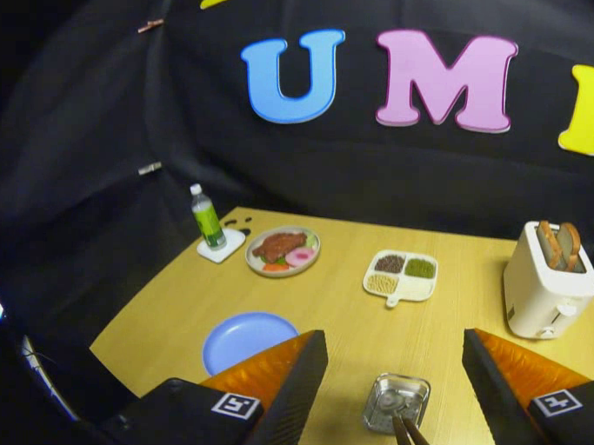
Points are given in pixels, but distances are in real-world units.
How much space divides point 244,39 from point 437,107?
0.643 meters

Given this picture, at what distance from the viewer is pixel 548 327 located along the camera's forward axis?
0.990ft

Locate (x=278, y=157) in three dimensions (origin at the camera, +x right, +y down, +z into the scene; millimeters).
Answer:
(-69, -237, 914)

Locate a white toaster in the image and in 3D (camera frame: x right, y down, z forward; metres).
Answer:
(548,284), at (0.349, 0.108, 0.281)

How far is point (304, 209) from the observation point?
0.993m

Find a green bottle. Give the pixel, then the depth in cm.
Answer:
(207, 220), 82.1 cm

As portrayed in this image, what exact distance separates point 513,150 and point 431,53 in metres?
0.353

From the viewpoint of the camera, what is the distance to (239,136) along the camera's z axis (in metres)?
0.943

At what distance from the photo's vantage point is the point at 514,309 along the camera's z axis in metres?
0.370

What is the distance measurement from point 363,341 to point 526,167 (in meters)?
0.628

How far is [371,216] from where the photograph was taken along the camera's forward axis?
874 mm

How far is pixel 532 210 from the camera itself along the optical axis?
0.589 meters

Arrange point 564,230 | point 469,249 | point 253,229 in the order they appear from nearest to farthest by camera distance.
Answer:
point 564,230
point 469,249
point 253,229

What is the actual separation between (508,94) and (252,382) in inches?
29.31

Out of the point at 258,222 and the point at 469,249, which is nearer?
the point at 469,249

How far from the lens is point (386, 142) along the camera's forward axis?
0.704 metres

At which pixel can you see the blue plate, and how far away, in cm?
(248,339), 52.7 cm

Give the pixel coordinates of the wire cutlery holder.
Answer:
[397, 401]

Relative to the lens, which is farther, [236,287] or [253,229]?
[253,229]

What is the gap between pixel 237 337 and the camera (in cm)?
53.3

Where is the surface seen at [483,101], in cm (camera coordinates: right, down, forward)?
(41.1, -34.3, 50.9)
